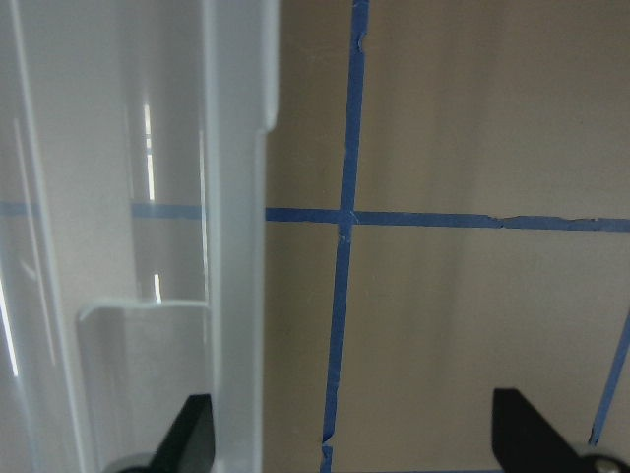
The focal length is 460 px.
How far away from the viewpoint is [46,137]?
29.4 centimetres

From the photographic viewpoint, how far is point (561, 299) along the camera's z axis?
35.8cm

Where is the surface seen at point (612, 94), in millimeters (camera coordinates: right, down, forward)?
(200, -96, 307)

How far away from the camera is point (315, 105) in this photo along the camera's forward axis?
298 millimetres

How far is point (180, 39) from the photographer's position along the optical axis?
280 millimetres

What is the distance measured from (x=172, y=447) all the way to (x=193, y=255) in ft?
0.733

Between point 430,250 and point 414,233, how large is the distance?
19 millimetres

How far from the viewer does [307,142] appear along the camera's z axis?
30.6cm

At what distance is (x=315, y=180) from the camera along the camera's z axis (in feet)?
1.032

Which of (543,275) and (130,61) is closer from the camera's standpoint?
(130,61)

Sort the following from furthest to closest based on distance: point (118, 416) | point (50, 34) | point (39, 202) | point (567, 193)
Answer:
point (118, 416) > point (567, 193) > point (39, 202) > point (50, 34)

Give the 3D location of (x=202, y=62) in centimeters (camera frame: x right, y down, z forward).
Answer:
(-7.1, -10.8, 28.5)

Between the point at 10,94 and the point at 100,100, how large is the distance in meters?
0.055

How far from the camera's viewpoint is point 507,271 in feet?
1.139

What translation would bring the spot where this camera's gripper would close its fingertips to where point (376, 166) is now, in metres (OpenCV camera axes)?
(0.029, -0.106, 0.154)

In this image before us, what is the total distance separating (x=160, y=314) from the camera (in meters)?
0.341

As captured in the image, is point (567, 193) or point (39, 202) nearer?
point (39, 202)

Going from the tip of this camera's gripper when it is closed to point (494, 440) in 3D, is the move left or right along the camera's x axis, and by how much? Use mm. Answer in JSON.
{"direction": "right", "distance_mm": 45}

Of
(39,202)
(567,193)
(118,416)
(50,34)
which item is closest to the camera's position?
(50,34)

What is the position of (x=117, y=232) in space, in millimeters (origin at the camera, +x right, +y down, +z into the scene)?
(-138, -3, 318)

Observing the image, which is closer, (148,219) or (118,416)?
(148,219)

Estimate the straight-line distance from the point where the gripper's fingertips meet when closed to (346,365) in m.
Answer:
0.212

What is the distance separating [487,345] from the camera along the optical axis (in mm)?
368

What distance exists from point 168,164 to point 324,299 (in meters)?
0.147

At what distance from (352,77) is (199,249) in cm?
15.8

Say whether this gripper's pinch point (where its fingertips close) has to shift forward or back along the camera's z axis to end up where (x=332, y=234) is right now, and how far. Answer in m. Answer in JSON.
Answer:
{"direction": "forward", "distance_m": 0.168}

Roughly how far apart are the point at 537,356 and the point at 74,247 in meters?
0.366
